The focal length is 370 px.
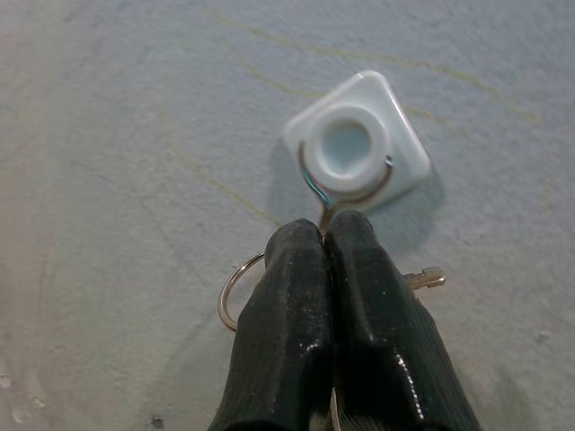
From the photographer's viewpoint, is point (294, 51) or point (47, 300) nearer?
point (294, 51)

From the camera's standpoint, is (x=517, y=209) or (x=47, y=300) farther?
(x=47, y=300)

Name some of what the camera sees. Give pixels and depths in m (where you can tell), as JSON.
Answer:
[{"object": "steel ring", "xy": [226, 291]}, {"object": "white hook", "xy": [357, 144], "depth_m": 0.124}]

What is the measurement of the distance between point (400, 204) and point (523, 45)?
0.057 metres

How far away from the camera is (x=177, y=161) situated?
17.2 centimetres

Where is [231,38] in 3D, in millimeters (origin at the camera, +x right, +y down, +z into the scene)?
(-24, -72, 153)

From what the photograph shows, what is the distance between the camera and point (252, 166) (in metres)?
0.152

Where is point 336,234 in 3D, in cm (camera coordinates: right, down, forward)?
(1.1, 0.5, 8.0)

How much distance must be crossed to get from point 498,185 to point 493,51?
0.039m

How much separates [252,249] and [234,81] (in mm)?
71

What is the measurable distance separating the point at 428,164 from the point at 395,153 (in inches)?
0.42

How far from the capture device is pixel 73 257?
0.705ft

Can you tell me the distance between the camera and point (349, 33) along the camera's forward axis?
0.128 meters

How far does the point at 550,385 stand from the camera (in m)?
0.107

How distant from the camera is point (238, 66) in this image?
152 millimetres

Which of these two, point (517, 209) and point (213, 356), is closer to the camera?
point (517, 209)

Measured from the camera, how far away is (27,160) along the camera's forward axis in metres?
0.235

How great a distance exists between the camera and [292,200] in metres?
0.142
